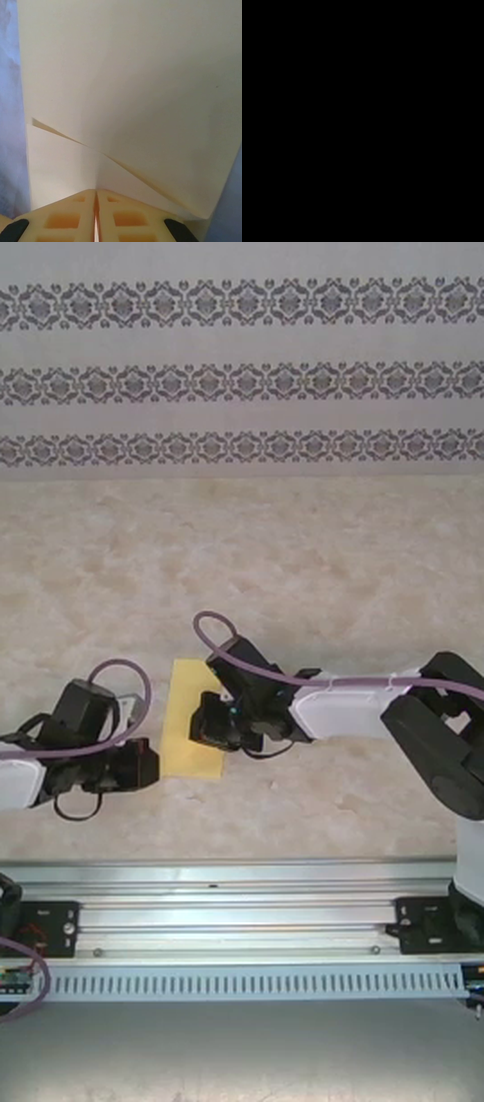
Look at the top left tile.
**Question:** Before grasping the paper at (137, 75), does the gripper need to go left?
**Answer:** No

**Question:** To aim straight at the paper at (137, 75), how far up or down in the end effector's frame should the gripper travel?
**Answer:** 0.058 m up in the tool frame.

